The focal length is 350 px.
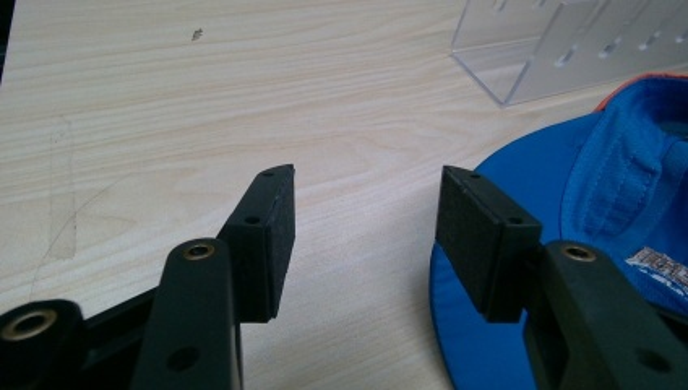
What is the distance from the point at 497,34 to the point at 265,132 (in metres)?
0.192

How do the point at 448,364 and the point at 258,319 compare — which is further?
the point at 448,364

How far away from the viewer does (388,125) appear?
0.209m

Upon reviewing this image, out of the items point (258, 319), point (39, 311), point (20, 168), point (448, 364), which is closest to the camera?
point (39, 311)

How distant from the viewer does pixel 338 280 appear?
150mm

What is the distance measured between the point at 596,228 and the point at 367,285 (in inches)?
4.25

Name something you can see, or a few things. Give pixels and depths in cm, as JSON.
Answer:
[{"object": "blue cap", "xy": [602, 236], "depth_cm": 16.0}]

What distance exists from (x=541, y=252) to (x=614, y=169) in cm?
11.6

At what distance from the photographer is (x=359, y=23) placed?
275 mm

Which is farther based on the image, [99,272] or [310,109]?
[310,109]

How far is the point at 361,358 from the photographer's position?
132 mm

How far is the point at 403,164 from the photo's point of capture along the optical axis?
19.2cm

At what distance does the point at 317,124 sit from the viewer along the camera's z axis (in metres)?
0.204

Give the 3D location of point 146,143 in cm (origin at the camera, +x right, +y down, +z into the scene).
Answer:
(-10.3, -2.7, 18.3)

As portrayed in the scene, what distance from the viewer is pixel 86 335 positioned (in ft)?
0.204

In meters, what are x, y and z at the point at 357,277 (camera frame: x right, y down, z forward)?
(0.006, 0.035, 0.151)

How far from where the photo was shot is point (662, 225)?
6.81 inches

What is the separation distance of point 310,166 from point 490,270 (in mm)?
121
